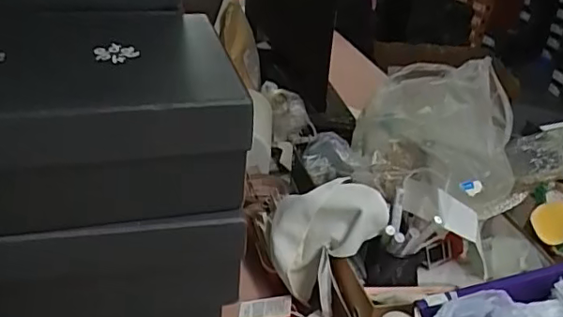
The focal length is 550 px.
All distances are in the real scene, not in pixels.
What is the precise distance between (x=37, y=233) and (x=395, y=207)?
0.564 metres

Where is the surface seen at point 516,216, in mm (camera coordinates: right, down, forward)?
(389, 96, 907)

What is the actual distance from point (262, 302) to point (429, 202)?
289 mm

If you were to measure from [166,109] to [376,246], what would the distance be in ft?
1.740

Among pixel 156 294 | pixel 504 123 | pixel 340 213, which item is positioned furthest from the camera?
pixel 504 123

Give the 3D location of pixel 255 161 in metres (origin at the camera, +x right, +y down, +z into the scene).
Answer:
(-0.046, 0.006, 0.981)

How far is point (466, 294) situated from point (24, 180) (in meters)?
0.521

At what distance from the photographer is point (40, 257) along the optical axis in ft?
1.278

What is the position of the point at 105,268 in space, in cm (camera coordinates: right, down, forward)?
(-13.0, 8.1, 40.4)

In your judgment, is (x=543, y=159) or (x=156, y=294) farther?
(x=543, y=159)

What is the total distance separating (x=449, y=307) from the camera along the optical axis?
647mm

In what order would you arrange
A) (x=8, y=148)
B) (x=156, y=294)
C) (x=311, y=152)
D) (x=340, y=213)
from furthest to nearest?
1. (x=311, y=152)
2. (x=340, y=213)
3. (x=156, y=294)
4. (x=8, y=148)

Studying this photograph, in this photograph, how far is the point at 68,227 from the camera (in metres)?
0.383

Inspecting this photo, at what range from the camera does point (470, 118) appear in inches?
32.84

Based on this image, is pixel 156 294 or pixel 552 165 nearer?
pixel 156 294

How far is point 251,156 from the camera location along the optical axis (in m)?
0.965

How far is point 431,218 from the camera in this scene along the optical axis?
793mm

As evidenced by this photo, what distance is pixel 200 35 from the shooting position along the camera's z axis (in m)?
0.457

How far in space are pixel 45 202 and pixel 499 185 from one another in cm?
64.6

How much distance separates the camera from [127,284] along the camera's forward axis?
415 millimetres

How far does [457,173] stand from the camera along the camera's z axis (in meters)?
0.794

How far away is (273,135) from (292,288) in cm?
44.8

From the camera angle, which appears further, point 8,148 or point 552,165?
point 552,165
